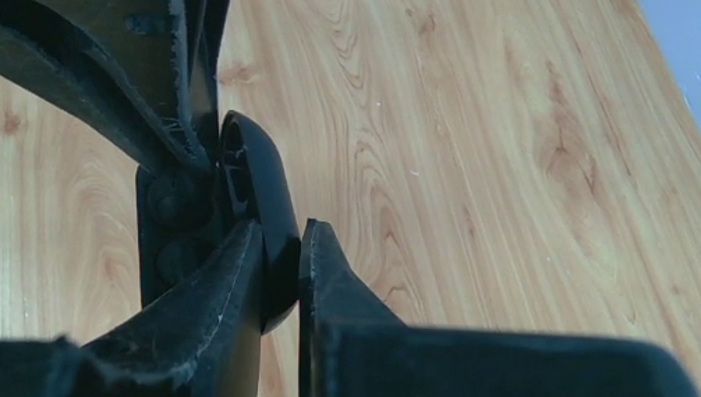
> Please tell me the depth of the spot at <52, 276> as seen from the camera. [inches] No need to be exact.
15 in.
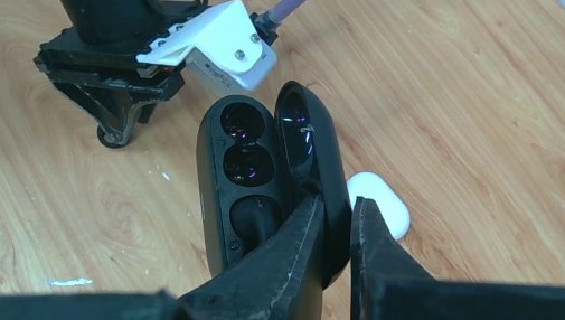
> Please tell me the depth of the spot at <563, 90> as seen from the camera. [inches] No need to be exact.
20 in.
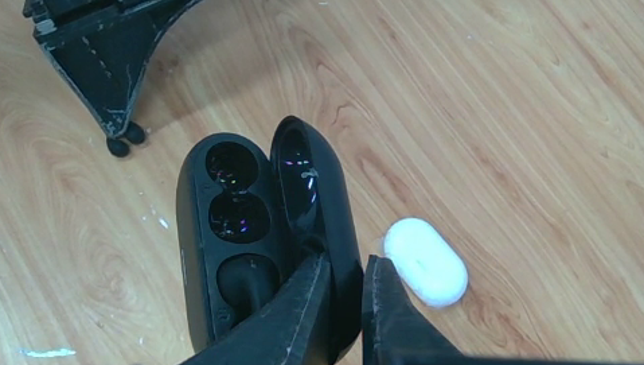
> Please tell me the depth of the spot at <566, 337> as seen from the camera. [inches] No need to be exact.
16 in.
